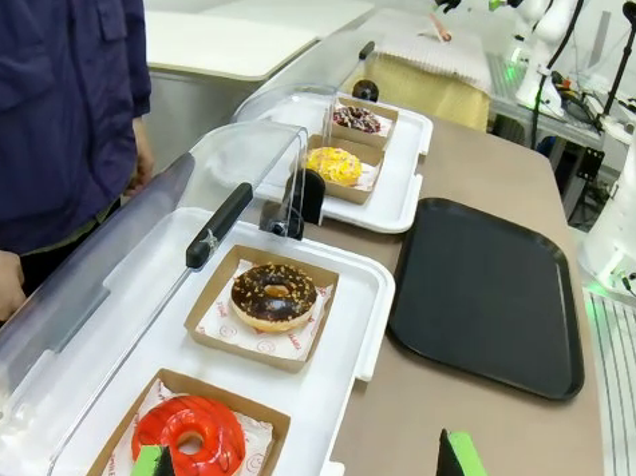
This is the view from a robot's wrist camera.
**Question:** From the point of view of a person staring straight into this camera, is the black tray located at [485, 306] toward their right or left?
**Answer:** Left

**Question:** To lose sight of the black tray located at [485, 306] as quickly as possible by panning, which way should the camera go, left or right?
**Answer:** Left

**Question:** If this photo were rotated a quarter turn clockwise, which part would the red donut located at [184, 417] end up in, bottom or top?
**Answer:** Top

